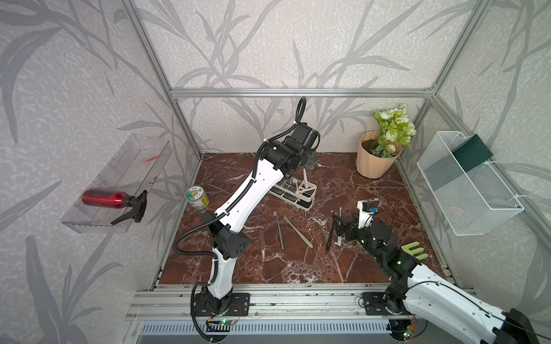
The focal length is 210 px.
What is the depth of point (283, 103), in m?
1.029
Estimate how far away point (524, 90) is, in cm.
61.5
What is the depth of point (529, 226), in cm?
57.2
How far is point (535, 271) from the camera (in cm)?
58.6
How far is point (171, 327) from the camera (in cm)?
71.2
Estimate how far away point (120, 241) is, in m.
0.716
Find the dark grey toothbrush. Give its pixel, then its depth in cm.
(275, 214), 98.0 cm
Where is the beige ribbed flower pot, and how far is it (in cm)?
(368, 164), 102.5 cm
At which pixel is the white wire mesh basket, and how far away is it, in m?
(479, 202), 0.610 m
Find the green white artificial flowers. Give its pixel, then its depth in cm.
(395, 131), 93.3 cm
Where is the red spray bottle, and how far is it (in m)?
(108, 198), 0.562 m
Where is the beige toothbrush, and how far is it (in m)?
(307, 241), 0.891 m
